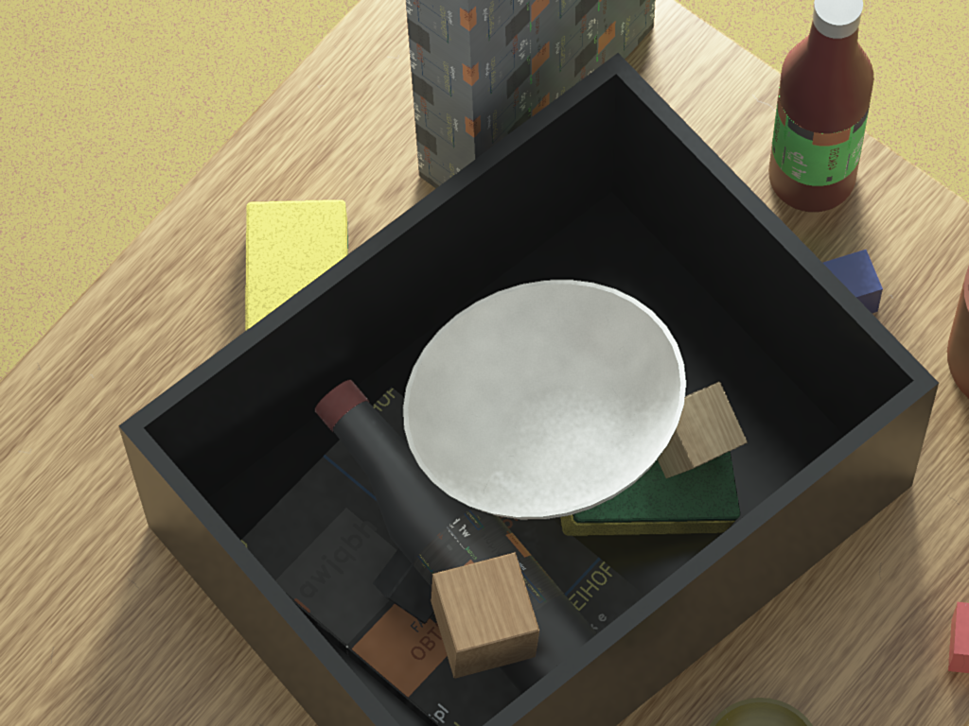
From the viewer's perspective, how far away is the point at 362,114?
7.750 ft

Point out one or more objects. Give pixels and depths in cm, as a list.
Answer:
- bottle (821, 111): 219.7 cm
- bowl (544, 399): 216.6 cm

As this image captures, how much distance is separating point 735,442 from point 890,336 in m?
0.135

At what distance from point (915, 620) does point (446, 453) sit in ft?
1.076

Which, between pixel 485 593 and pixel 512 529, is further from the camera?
pixel 512 529

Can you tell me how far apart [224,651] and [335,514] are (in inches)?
4.46

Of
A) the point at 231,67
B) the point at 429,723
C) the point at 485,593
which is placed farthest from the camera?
the point at 231,67

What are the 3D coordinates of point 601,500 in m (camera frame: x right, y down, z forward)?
(0.070, 0.083, 2.065)

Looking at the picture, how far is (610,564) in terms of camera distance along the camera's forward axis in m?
2.223

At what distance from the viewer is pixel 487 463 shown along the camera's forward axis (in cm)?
214.5

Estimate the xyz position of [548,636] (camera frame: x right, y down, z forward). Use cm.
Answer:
(3.9, 16.7, 209.0)

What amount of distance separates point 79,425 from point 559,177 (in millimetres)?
358

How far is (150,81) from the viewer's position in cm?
331.1

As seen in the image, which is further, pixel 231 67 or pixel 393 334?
pixel 231 67

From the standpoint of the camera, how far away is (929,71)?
10.829 ft

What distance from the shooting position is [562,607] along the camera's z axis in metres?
2.103

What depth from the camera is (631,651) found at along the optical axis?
206.8 cm

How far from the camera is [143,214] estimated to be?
3254 millimetres
